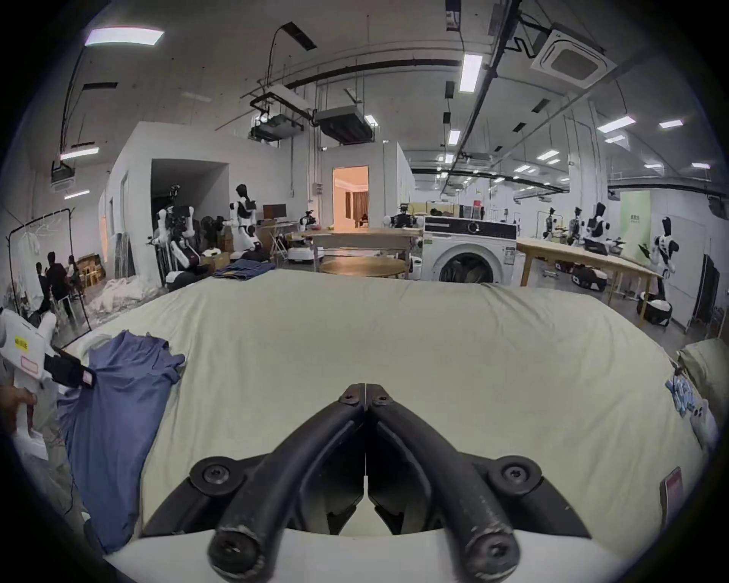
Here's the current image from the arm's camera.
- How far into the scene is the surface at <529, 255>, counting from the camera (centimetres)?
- It's 107.1 cm away.
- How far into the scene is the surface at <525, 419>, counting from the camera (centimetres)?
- It's 22.0 cm away.
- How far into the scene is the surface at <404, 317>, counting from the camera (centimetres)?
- It's 56.0 cm away.
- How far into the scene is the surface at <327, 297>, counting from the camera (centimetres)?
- It's 71.3 cm away.
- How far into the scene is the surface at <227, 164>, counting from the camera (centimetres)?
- It's 367.1 cm away.
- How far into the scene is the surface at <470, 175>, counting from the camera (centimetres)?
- It's 663.2 cm away.
